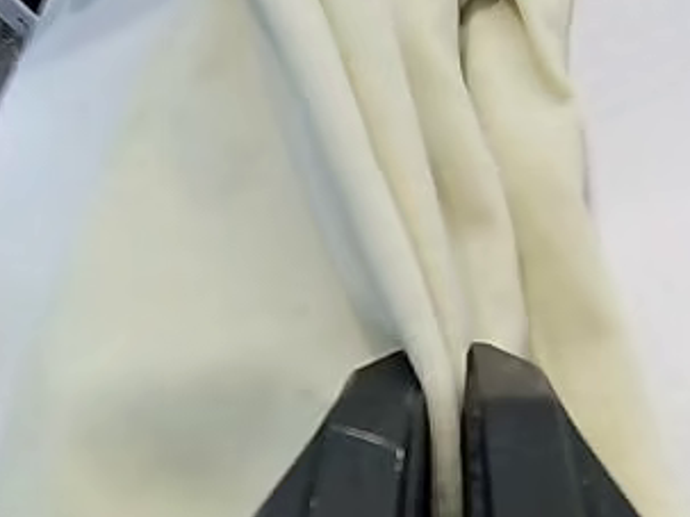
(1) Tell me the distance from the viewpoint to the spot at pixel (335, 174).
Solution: Maybe 10.4 cm.
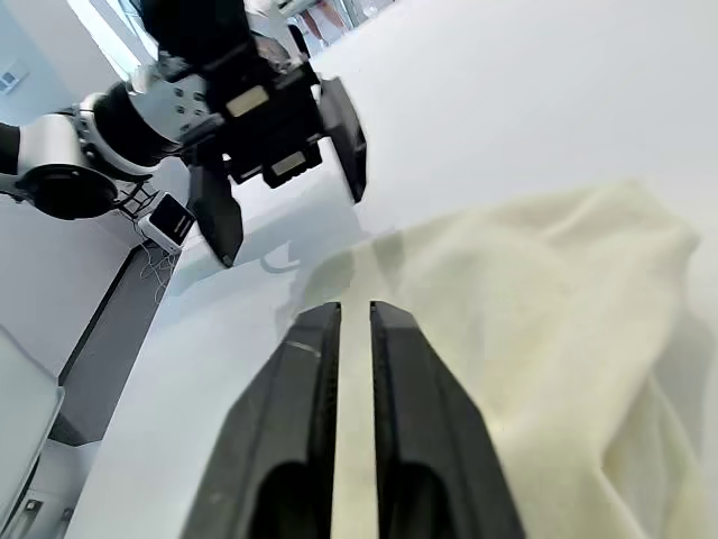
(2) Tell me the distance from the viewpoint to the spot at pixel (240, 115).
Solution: Maybe 19.6 cm.
